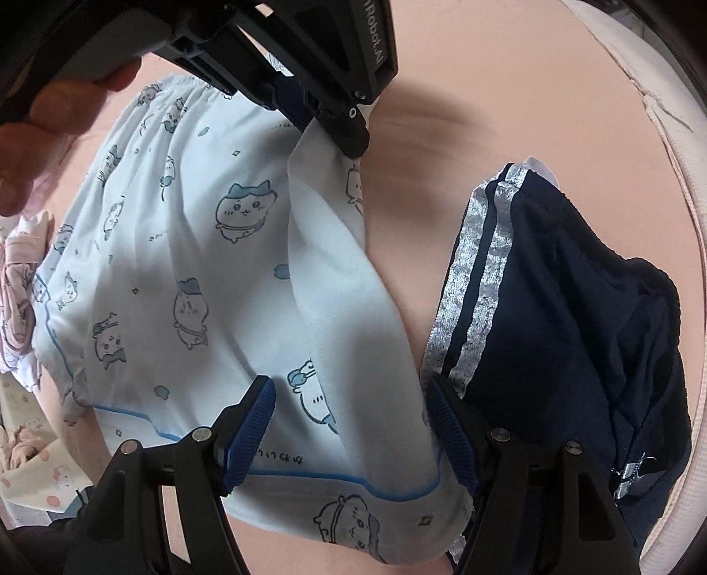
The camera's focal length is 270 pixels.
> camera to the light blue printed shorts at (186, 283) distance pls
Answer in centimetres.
13.3
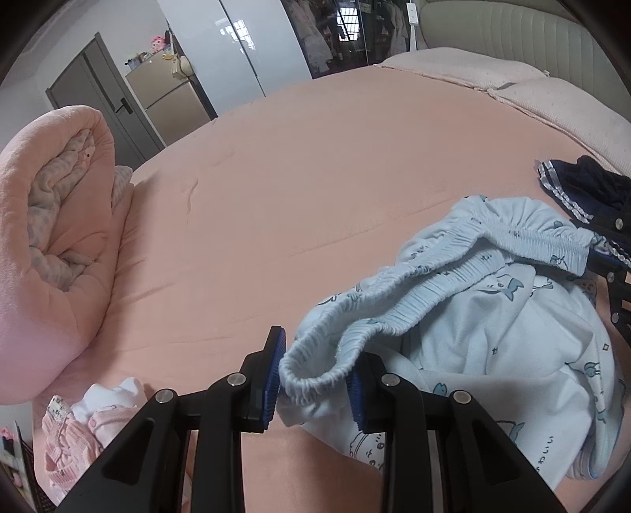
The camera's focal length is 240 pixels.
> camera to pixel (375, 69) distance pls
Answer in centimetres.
76.5
